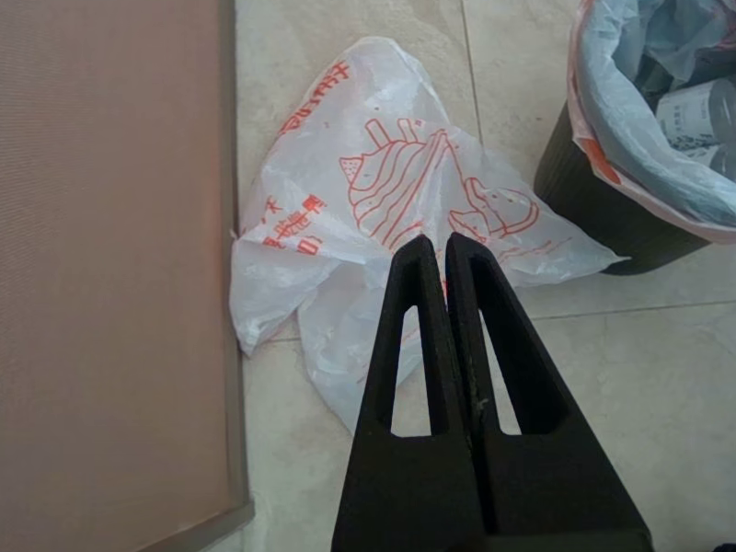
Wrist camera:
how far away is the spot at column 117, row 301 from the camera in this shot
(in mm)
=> 413 millimeters
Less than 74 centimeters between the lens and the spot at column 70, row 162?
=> Yes
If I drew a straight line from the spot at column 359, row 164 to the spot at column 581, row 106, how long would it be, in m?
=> 0.28 meters
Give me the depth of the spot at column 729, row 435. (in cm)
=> 65 centimeters
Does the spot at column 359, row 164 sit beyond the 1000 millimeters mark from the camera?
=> No
